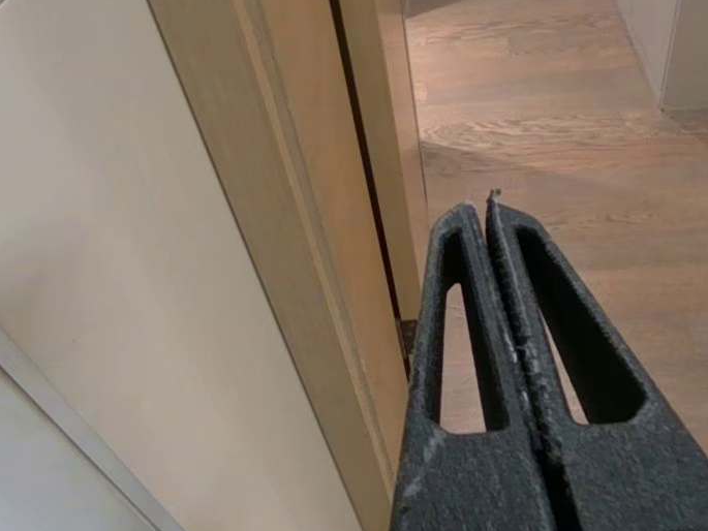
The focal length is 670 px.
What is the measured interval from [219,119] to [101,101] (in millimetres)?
76

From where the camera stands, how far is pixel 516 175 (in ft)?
4.698

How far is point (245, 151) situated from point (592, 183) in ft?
3.840

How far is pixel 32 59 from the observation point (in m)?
0.238

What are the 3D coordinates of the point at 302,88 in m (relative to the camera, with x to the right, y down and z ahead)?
(-0.029, -0.101, 0.379)

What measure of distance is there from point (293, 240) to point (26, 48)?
0.652ft

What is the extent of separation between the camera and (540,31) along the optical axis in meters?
1.792

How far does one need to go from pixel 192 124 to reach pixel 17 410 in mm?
164

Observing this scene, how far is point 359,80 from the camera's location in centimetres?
53.3

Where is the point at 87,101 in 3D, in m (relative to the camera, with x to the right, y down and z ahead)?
(-0.104, -0.064, 0.267)

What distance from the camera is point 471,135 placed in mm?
1543

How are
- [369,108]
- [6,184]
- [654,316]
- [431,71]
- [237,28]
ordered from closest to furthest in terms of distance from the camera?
[6,184] → [237,28] → [369,108] → [654,316] → [431,71]

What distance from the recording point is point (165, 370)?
330 mm

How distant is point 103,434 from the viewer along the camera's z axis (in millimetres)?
286

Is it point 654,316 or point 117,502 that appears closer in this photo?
point 117,502

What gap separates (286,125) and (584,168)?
3.892 feet

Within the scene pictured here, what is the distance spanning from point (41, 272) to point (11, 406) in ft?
0.176

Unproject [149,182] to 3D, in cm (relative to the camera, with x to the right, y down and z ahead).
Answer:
(-9.4, -3.9, 31.4)

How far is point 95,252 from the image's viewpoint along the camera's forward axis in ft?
0.907

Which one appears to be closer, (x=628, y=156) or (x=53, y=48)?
(x=53, y=48)

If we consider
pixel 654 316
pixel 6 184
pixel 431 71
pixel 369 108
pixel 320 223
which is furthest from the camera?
pixel 431 71

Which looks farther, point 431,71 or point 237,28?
point 431,71

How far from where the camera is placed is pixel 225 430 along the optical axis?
40.0 centimetres
